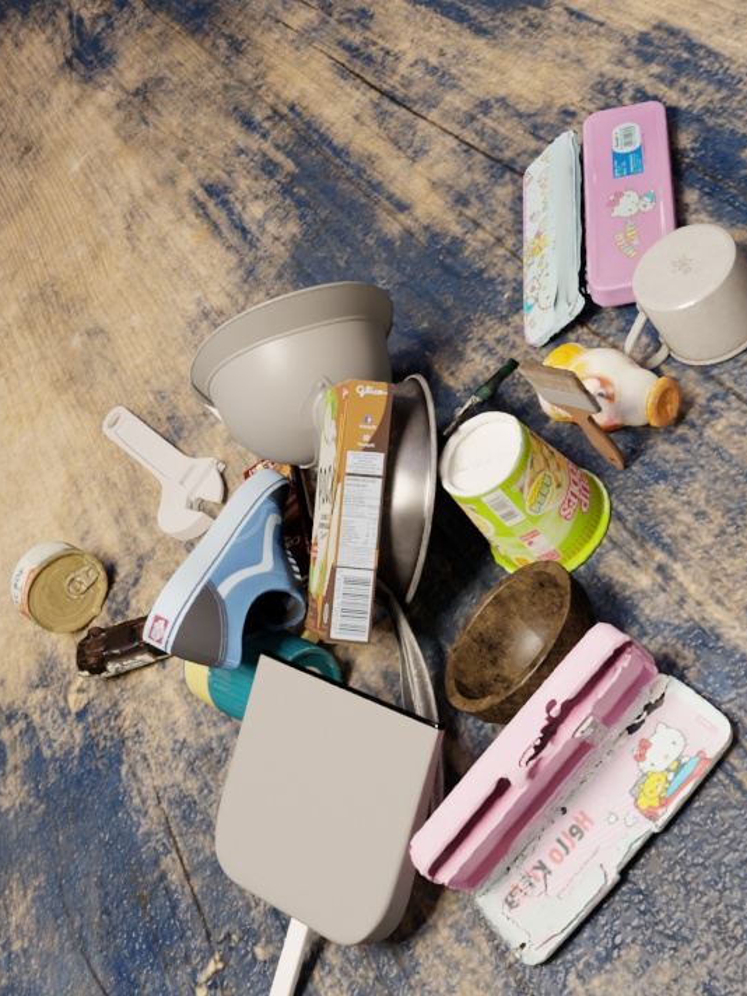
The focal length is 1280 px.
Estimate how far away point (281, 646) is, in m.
0.989
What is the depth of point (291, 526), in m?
1.127
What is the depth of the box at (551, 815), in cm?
80.7
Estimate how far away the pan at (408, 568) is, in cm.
96.0
